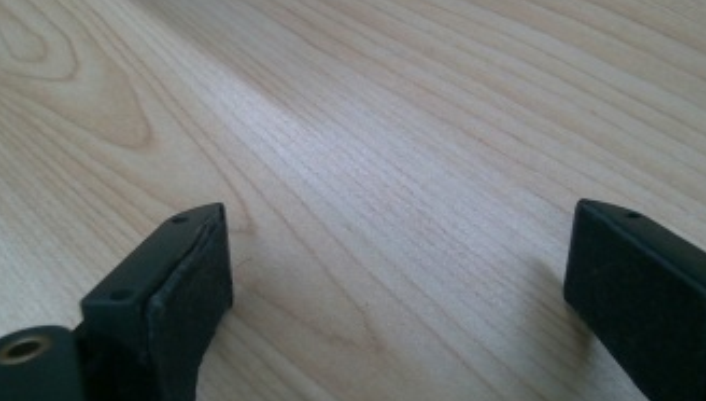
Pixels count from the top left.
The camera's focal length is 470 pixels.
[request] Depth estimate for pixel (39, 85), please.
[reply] It's about 13.3 cm away.
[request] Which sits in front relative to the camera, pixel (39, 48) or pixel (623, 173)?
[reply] Pixel (623, 173) is in front.
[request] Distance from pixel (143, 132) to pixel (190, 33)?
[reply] Looks like 3.8 cm.
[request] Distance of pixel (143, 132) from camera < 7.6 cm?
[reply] Nope.
